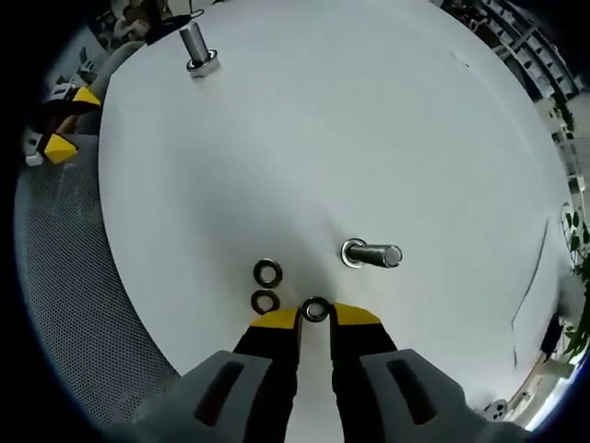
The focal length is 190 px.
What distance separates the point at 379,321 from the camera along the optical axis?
0.264ft

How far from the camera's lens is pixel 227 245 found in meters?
0.126

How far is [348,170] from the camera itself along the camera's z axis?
13.5cm

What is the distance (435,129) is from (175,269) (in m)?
0.262

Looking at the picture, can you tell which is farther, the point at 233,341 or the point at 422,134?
the point at 422,134

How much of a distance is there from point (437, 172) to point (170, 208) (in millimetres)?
226

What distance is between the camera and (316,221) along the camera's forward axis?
130mm

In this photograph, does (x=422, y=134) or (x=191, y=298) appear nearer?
(x=191, y=298)

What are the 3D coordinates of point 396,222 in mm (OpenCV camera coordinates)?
(66, 1, 132)

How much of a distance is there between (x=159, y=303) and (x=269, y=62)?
250 mm

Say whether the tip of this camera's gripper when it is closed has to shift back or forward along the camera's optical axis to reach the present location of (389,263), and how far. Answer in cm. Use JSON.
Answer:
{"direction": "back", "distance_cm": 5.3}

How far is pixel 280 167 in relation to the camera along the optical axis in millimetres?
134

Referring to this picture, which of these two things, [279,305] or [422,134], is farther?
[422,134]

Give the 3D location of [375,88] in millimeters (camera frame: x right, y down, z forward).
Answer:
(67, -128, 148)

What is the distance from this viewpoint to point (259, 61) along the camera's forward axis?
15.0cm

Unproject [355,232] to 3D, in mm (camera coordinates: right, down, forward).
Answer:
(33, 8, 130)

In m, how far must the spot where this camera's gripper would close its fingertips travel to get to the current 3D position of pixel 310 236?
0.046

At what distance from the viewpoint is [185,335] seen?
0.115 metres

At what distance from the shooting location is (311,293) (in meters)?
0.124

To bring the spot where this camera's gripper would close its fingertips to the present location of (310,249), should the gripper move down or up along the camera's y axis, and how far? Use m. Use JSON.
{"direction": "up", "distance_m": 0.036}

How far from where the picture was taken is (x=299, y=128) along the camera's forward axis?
0.139m

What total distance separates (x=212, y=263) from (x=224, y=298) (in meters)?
0.026

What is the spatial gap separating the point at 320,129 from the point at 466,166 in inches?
6.00

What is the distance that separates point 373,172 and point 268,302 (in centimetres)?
11.9

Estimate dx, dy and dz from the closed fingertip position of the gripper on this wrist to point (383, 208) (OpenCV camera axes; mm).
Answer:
(44, -65, 5)
